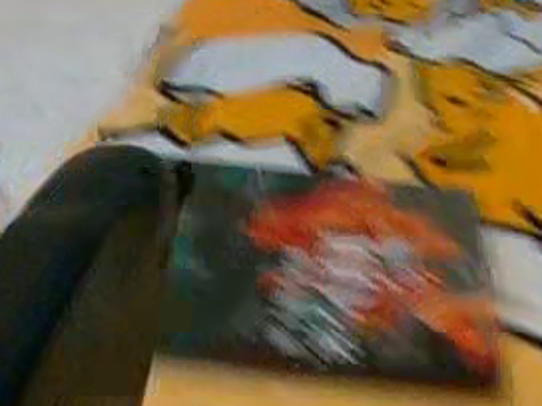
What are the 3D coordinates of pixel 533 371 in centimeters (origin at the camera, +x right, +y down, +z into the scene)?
(9.8, 6.3, 30.4)

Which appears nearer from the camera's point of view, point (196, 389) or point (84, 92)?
point (196, 389)

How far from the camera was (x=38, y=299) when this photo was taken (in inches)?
2.71

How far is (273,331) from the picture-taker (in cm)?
31.4

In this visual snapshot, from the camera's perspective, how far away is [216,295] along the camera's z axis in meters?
0.33

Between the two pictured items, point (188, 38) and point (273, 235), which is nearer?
point (273, 235)

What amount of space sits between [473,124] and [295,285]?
0.602 ft

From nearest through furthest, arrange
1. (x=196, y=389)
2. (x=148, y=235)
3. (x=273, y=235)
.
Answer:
(x=148, y=235) < (x=196, y=389) < (x=273, y=235)

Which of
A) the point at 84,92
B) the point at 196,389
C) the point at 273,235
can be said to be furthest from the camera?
the point at 84,92

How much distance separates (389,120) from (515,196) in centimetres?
9.7

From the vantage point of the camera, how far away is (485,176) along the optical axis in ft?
1.37

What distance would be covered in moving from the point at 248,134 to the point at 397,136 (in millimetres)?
83

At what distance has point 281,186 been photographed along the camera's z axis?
1.312 ft

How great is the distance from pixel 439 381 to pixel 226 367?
0.248 ft

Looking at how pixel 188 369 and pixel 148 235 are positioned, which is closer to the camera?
pixel 148 235

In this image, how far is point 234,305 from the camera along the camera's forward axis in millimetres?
326

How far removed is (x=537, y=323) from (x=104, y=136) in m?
0.24

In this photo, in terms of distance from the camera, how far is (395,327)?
1.046 feet

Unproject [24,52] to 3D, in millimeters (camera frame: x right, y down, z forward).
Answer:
(-157, -98, 539)

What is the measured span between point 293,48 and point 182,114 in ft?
0.37

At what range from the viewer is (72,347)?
7.1 cm

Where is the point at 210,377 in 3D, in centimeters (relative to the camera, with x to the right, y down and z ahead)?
(-1.9, 5.8, 28.7)

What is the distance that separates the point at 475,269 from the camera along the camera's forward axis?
350 millimetres
